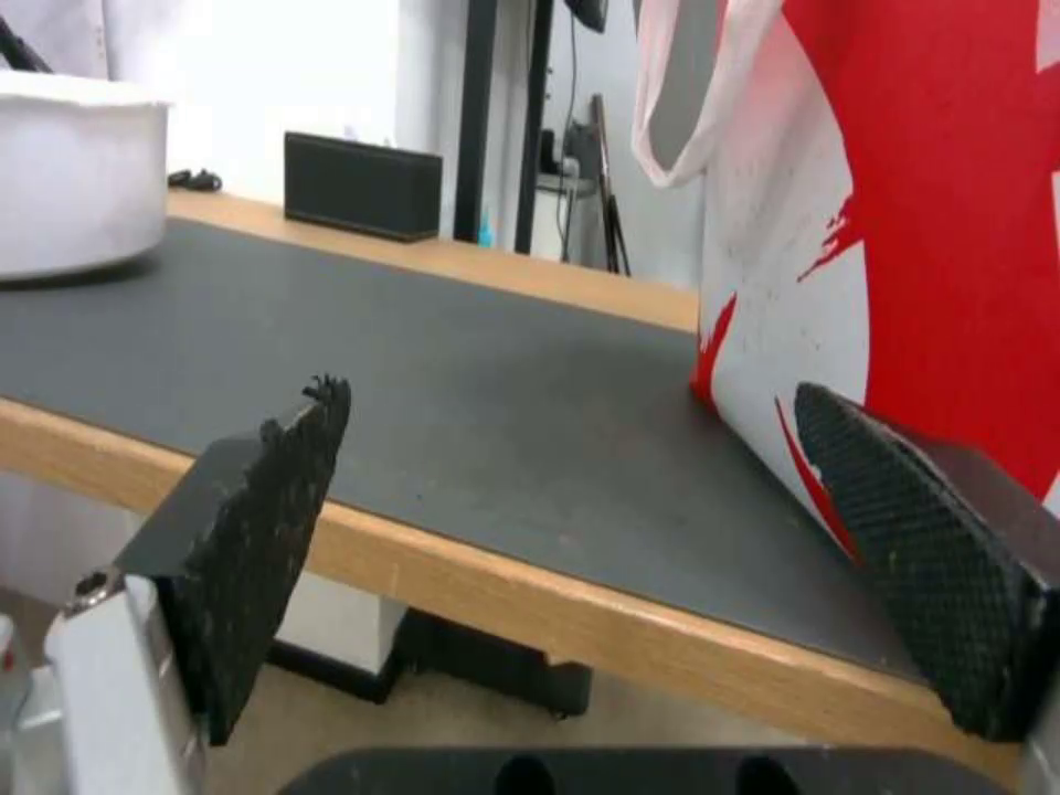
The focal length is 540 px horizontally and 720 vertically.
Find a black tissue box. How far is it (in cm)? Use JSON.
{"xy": [381, 191], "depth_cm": 76.7}
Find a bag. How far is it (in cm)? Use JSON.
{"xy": [873, 141], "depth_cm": 18.8}
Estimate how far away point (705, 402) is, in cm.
39.8
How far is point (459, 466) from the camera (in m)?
0.285
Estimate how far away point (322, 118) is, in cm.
89.3
